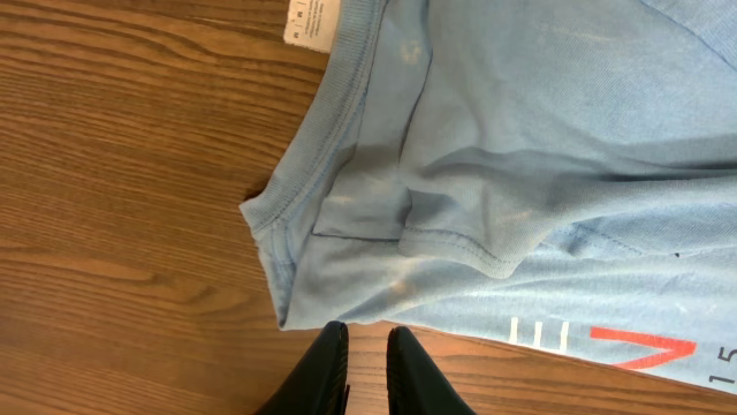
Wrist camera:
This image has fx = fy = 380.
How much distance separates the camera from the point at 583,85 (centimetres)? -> 14.7 cm.
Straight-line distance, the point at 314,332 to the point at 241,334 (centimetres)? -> 5.6 cm.
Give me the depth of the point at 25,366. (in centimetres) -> 32.7 cm.
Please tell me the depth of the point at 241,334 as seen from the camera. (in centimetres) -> 26.7 cm.
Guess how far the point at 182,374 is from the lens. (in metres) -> 0.300 m.
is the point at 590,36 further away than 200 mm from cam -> No.
